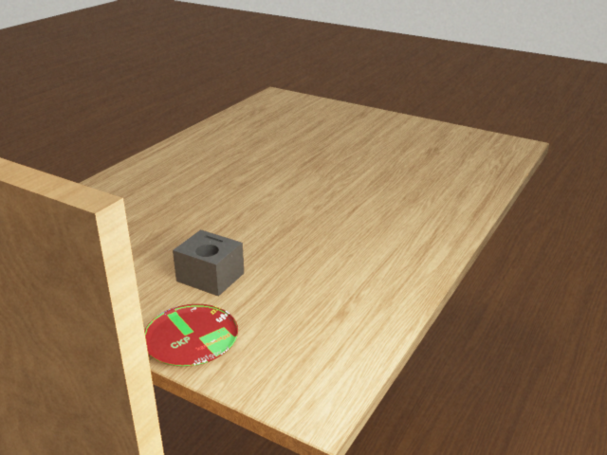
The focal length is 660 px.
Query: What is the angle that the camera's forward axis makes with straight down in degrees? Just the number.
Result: 59
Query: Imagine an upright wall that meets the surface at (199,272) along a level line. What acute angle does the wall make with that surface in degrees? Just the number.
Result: 0
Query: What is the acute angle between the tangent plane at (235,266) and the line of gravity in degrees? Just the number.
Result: 0
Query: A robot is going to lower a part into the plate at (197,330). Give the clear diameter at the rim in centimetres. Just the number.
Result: 14
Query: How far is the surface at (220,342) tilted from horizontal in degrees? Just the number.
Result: 0
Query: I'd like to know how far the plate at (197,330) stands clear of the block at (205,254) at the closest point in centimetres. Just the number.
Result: 4
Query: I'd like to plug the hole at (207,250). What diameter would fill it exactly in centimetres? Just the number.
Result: 4
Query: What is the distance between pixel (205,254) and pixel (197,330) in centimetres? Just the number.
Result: 16
